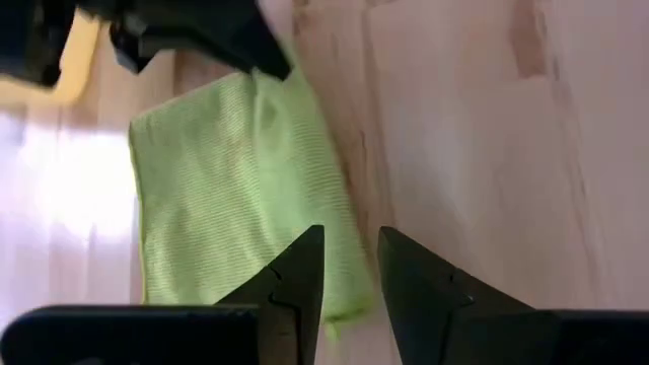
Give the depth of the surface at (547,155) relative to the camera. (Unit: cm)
14.8 centimetres
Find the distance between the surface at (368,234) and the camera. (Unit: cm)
16.9 centimetres
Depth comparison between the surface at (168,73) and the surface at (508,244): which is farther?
The surface at (168,73)
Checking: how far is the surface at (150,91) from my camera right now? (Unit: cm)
23.2 centimetres
